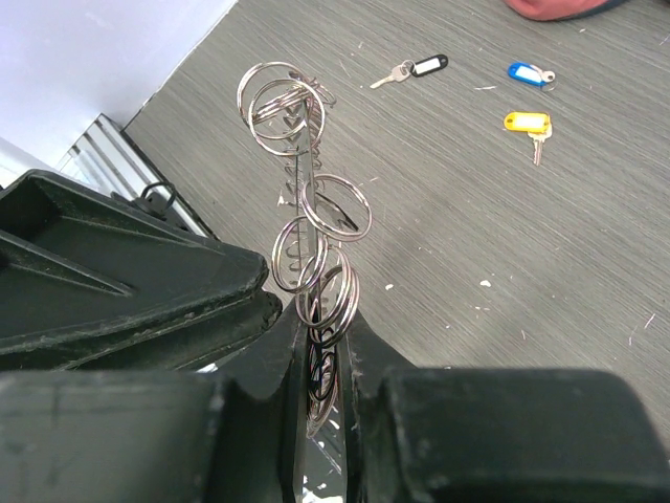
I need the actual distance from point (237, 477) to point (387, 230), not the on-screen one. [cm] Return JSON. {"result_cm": 45.8}
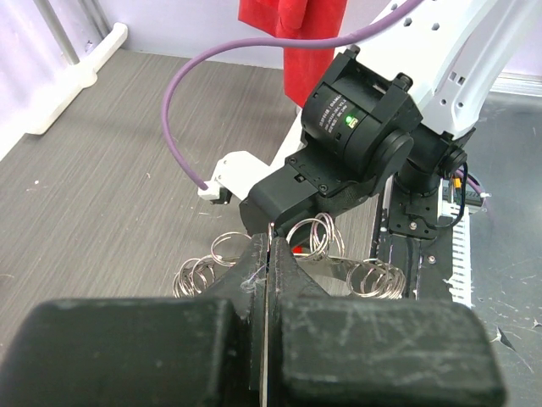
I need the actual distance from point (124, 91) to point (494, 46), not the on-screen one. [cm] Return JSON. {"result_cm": 67.5}
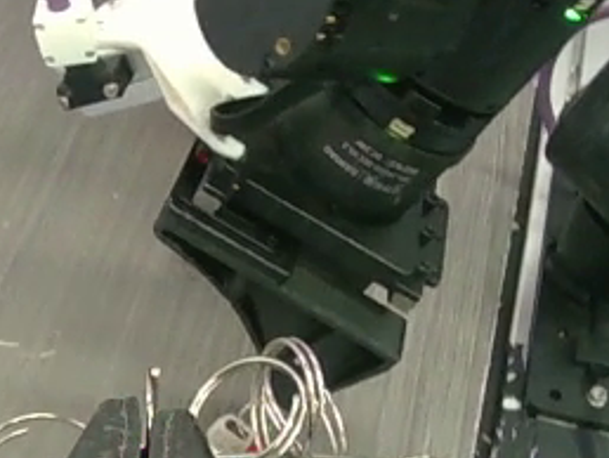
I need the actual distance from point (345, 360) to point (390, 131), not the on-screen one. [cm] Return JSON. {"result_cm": 9.9}
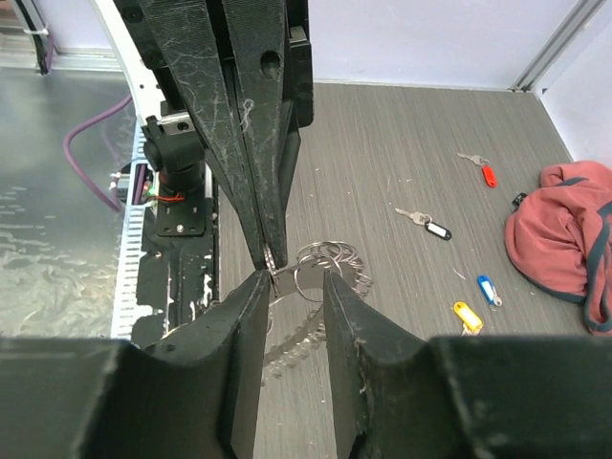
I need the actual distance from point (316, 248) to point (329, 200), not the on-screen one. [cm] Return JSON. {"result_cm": 9.5}
